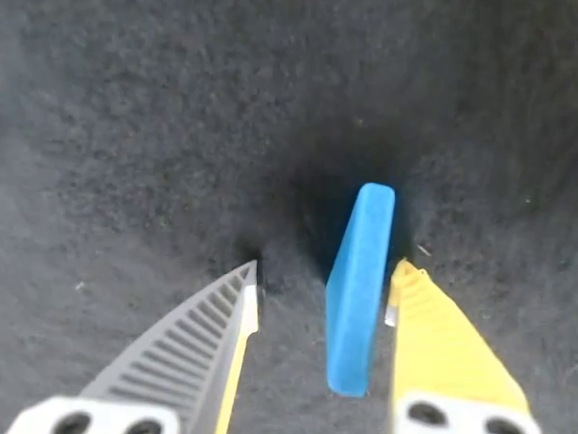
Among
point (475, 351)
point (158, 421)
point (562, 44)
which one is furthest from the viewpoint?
point (562, 44)

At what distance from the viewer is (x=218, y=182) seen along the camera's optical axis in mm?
127

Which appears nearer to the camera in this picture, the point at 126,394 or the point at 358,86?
the point at 126,394

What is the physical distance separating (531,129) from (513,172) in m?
0.013

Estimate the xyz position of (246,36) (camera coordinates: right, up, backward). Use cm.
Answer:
(-1.1, 4.6, -11.1)

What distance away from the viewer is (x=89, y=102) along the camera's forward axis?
0.382 feet

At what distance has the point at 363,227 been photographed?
4.52 inches

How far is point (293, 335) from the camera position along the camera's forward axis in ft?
0.492

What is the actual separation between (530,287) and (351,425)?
0.082 meters

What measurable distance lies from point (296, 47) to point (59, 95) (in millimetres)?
64

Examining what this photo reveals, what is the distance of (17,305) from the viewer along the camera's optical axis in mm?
142

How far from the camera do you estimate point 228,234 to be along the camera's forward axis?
13.3 cm

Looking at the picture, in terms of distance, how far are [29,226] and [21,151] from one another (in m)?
0.023

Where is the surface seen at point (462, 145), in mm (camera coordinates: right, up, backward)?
(49, 20, -124)

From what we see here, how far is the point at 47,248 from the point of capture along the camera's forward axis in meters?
0.134

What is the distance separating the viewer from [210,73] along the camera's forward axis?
114mm

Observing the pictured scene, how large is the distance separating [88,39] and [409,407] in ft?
0.364

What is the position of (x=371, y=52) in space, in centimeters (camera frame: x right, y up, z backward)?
(2.1, 4.3, -11.3)

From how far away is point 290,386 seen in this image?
0.160m

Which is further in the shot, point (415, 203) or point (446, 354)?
point (415, 203)

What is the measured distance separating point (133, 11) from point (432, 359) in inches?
4.19

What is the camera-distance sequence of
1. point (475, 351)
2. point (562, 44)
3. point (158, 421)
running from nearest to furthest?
point (158, 421) < point (475, 351) < point (562, 44)
